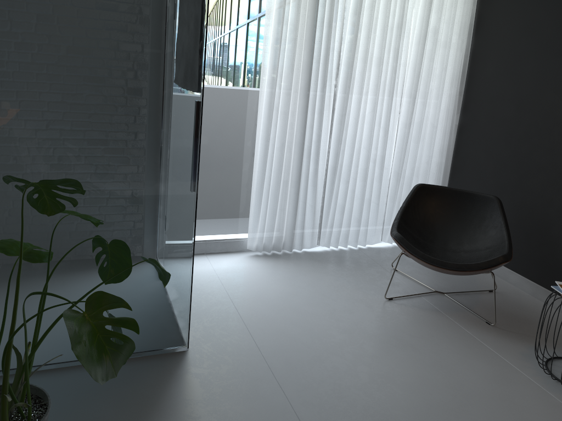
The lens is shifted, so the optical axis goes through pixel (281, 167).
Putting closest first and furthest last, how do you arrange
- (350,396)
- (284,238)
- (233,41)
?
(350,396)
(233,41)
(284,238)

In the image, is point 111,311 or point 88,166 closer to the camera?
point 88,166

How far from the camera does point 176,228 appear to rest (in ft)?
7.60

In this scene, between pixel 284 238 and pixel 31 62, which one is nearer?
pixel 31 62

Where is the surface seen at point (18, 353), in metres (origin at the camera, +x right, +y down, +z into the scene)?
(-0.87, 0.62, 1.60)

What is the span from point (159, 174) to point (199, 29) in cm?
68

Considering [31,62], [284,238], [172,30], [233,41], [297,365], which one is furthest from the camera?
[284,238]

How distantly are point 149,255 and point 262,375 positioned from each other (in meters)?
0.80

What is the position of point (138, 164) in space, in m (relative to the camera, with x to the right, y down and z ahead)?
(-0.64, -0.01, 2.18)

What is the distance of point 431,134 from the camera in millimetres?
4124

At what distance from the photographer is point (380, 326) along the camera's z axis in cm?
289

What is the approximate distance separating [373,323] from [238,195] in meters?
1.42

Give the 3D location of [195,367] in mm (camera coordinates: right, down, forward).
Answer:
(-418, 973, 2359)

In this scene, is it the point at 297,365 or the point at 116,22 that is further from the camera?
the point at 297,365

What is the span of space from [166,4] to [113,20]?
229 millimetres

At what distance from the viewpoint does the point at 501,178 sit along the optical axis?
3774 mm

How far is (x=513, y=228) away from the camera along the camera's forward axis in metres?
3.67

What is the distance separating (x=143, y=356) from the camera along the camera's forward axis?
2401mm

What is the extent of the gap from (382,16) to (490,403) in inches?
106

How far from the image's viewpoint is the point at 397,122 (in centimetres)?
398

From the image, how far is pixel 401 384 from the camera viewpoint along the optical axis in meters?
2.37

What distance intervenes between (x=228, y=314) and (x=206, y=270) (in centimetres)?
62

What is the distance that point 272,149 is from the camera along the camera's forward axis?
363 cm
